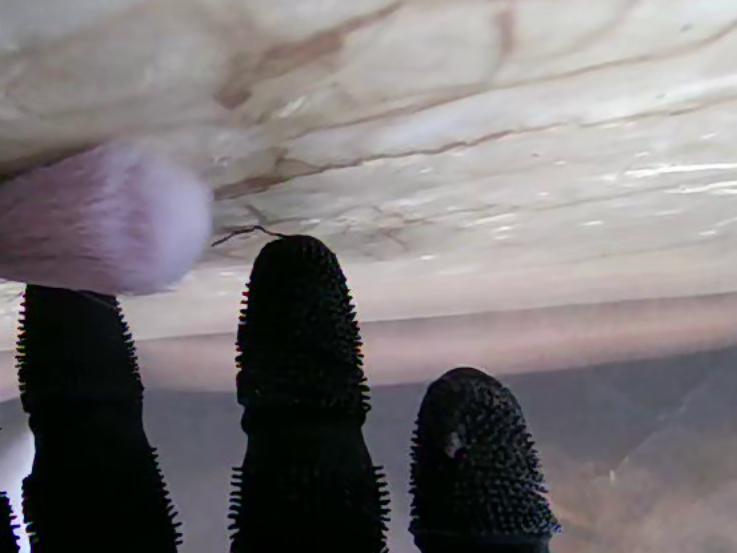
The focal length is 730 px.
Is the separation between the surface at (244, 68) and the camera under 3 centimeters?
No.

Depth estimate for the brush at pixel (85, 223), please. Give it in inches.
About 3.3 inches from the camera.

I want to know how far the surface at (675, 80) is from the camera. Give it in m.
0.079 meters from the camera.

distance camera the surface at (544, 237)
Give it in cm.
The surface at (544, 237) sits about 17.1 centimeters away.

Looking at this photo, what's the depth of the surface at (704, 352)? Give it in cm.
Depth: 40.5 centimeters.

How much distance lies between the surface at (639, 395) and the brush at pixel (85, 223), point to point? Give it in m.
~0.357 meters

